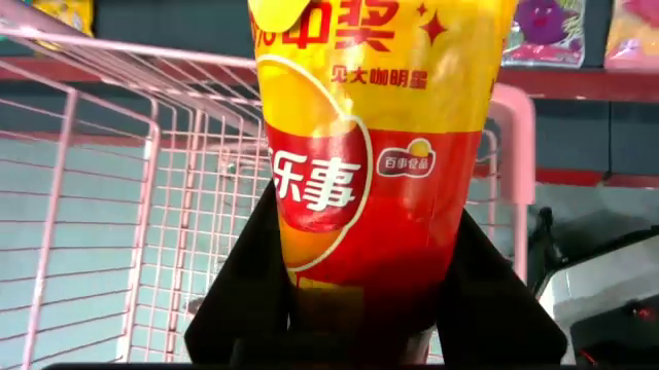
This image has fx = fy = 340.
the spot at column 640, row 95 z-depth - 40.0 centimeters
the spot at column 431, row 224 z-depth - 6.1 centimeters
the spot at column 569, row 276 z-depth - 63.1 centimeters
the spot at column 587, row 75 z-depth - 39.9 centimeters
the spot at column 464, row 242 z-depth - 7.7 centimeters
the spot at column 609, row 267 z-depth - 62.1 centimeters
